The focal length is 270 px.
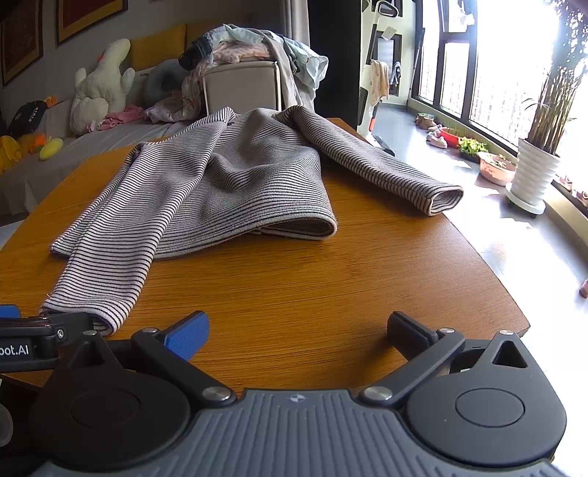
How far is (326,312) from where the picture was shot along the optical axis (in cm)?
16.2

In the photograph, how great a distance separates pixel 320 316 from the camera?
16.0cm

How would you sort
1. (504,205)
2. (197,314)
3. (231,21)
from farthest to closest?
(504,205) → (231,21) → (197,314)

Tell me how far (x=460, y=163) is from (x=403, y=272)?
2.118 metres

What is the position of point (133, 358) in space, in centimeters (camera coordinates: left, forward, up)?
(5.4, 7.4, -3.7)

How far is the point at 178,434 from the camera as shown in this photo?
4.2cm

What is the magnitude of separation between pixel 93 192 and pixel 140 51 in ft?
4.926

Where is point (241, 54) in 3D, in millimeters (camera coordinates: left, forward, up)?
(181, 725, 640)

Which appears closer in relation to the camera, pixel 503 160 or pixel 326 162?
pixel 326 162

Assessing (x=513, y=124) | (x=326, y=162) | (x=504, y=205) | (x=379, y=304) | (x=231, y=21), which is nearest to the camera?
(x=379, y=304)

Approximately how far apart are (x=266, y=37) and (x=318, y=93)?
50.1 cm

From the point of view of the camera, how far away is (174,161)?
0.316 metres

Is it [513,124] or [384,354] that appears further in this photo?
[513,124]

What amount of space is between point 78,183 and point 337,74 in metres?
1.220

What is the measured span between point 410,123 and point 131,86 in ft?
9.080

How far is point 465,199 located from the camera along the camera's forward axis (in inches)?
53.09

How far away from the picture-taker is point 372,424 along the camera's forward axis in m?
0.046

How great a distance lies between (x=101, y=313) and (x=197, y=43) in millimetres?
898

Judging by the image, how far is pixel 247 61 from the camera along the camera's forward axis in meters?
0.759

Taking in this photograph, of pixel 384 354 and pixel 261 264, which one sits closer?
pixel 384 354

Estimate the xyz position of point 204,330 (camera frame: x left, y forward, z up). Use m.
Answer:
(0.046, 0.128, -0.042)

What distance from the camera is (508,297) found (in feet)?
0.525

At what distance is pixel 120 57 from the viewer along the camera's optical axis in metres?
1.063
